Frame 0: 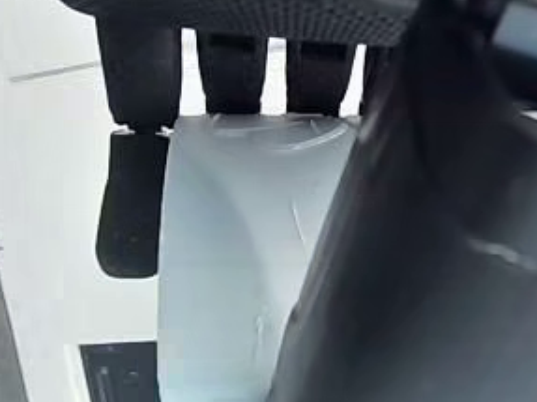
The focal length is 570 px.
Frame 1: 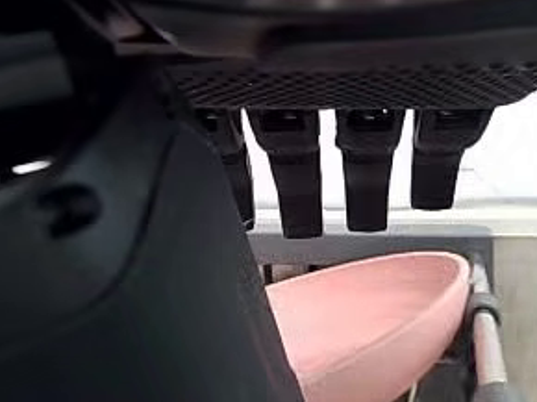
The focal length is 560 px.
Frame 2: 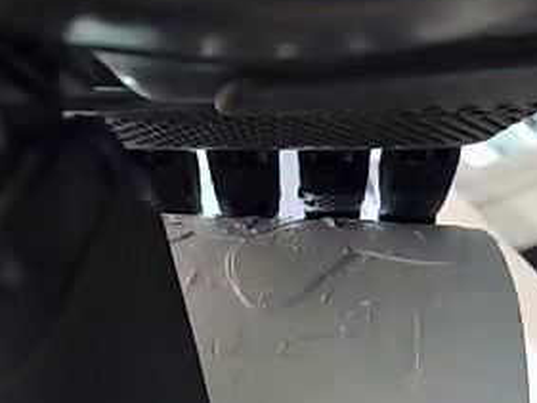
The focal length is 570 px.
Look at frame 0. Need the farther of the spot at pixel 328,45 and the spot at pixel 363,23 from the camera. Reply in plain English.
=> Comparing the spot at pixel 328,45 with the spot at pixel 363,23, the object at greater depth is the spot at pixel 328,45.
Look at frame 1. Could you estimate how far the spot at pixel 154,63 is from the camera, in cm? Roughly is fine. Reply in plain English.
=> Relative to the camera, the spot at pixel 154,63 sits at a depth of 6 cm.
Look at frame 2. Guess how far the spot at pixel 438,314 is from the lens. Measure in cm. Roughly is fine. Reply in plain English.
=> In camera coordinates, the spot at pixel 438,314 has a depth of 10 cm.
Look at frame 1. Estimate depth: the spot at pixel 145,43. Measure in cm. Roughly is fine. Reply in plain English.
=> Seen from the camera, the spot at pixel 145,43 lies at a depth of 6 cm.
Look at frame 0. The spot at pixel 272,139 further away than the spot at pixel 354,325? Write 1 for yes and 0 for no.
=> 1
